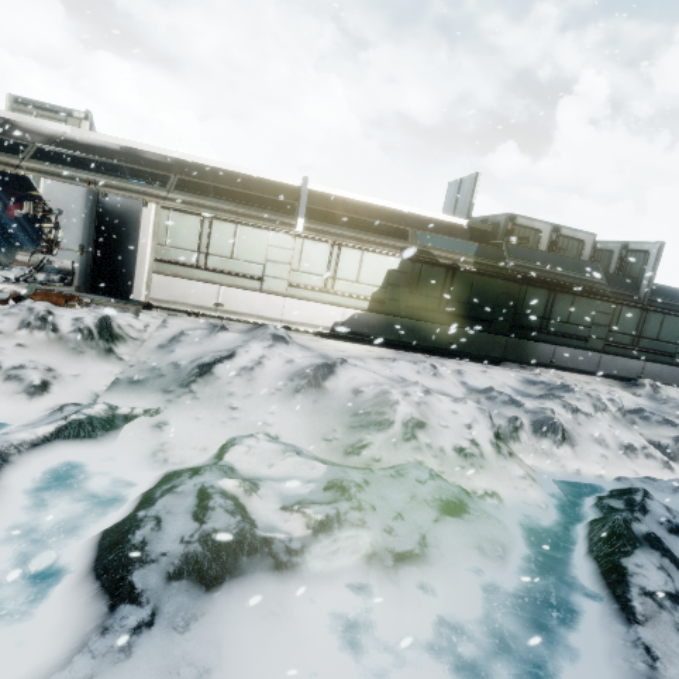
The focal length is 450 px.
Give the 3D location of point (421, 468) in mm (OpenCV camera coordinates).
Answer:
(1427, 2197, 7622)

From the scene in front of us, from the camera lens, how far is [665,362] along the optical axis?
15.2 meters

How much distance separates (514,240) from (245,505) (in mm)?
12865

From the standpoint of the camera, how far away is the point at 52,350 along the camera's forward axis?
919 cm

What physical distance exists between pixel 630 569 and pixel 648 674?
1556 millimetres

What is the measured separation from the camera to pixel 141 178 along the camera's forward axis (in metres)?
17.3

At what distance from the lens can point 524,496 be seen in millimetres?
7783

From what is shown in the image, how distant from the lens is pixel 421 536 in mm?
5997

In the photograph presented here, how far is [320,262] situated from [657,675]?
11061 mm

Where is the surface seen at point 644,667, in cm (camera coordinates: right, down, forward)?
(317, 339, 449)

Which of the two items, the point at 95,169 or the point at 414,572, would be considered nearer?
the point at 414,572

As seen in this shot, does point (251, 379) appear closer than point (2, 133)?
Yes

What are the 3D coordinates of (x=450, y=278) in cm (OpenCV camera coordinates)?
(344, -189, 1368)

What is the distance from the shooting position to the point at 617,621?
511cm

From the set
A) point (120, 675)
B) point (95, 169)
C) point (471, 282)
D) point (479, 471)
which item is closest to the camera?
point (120, 675)

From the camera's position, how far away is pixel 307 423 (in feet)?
28.2

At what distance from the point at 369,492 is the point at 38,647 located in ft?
13.1

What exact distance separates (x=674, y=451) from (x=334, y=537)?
983 cm

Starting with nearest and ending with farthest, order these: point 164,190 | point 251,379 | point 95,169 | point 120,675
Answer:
point 120,675 < point 251,379 < point 164,190 < point 95,169

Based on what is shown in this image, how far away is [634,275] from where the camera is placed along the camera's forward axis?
1560cm

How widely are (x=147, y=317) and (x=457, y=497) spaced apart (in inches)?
362

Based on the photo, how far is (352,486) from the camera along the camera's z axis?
6.54 metres

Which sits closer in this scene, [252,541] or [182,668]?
[182,668]
